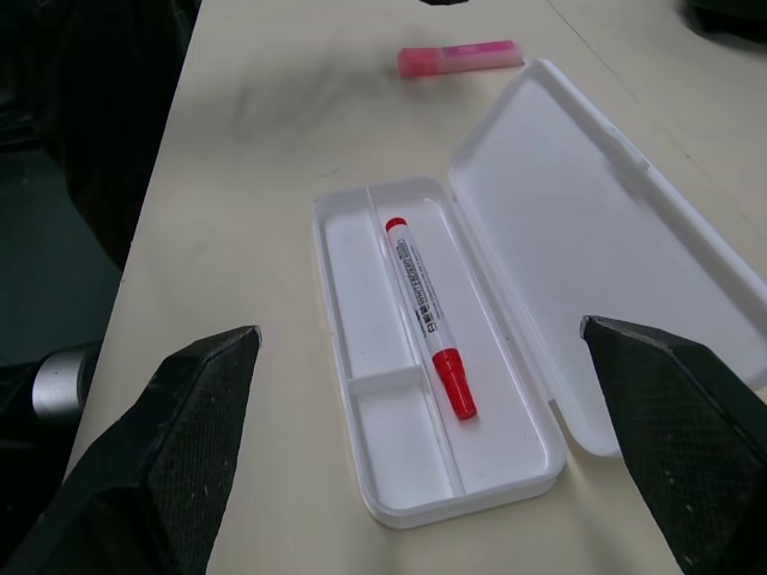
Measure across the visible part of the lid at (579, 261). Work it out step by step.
Actual size ≈ 9.4 cm
Edge pixels: (503, 310), (682, 198)
Size in pixels = sqrt((682 - 503)^2 + (310 - 198)^2) = 211 px
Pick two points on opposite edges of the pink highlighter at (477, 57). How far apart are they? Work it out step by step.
Actual size ≈ 11.0 cm
Edge pixels: (398, 63), (522, 54)
Size in pixels = sqrt((522 - 398)^2 + (63 - 54)^2) = 124 px
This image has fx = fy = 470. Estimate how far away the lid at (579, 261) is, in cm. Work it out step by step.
Depth = focal length * actual size / size in pixels = 470 * 9.4 / 211 = 20.9 cm
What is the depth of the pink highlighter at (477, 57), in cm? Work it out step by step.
Depth = focal length * actual size / size in pixels = 470 * 11.0 / 124 = 41.7 cm
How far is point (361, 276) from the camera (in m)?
0.266
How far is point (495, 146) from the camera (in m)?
0.271
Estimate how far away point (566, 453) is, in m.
0.196
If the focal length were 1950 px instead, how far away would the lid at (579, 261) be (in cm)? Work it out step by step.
Depth = focal length * actual size / size in pixels = 1950 * 9.4 / 211 = 86.9 cm
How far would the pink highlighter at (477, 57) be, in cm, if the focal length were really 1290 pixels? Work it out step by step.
Depth = focal length * actual size / size in pixels = 1290 * 11.0 / 124 = 114.4 cm
